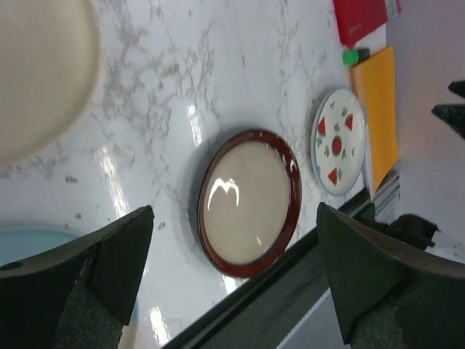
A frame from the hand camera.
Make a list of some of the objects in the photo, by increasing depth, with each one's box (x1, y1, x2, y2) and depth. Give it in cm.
- light blue plate: [0, 228, 78, 266], 22.3 cm
- cream plate: [0, 0, 100, 166], 22.7 cm
- cream plate: [203, 141, 289, 265], 40.1 cm
- brown rimmed plate: [198, 129, 302, 278], 40.7 cm
- green bottle cap: [343, 49, 359, 65], 55.2 cm
- white plate with red pattern: [311, 88, 366, 196], 55.3 cm

